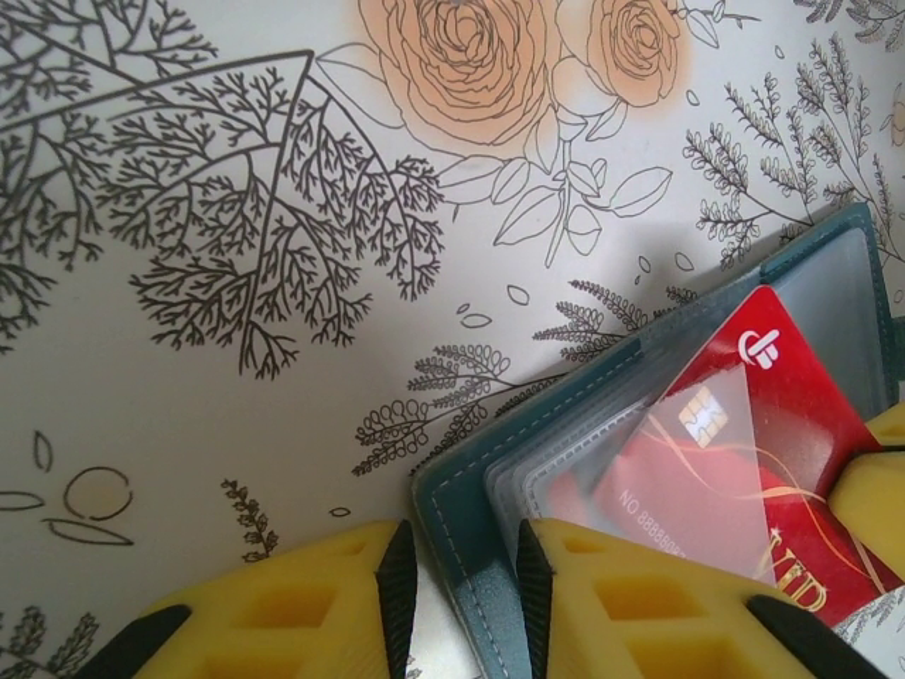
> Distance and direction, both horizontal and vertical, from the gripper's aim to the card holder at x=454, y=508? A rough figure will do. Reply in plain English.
Just 2 mm left and 5 mm up.
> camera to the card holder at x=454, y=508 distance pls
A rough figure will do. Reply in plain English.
Somewhere near 94 mm.
